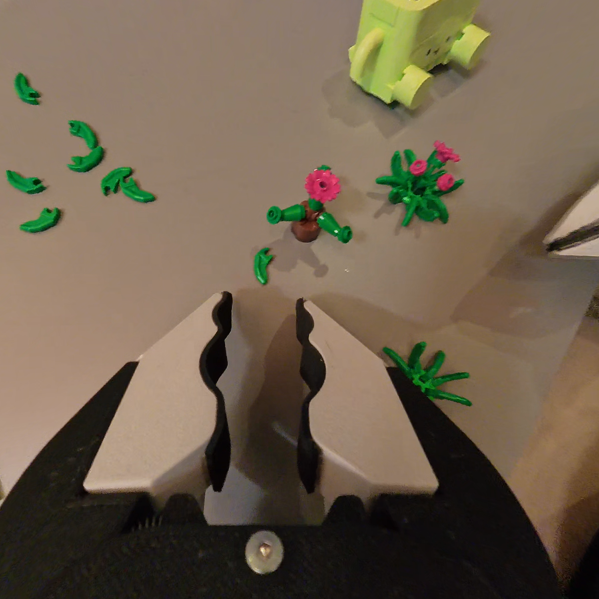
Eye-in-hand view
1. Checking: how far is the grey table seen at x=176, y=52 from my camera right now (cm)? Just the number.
20
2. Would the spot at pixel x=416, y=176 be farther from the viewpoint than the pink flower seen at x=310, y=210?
Yes.
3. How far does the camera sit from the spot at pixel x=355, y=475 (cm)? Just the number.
6
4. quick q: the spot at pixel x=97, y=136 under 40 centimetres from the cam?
Yes.
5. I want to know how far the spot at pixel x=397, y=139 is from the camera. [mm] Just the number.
205
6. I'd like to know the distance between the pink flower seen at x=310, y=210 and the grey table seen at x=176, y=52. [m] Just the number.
0.13
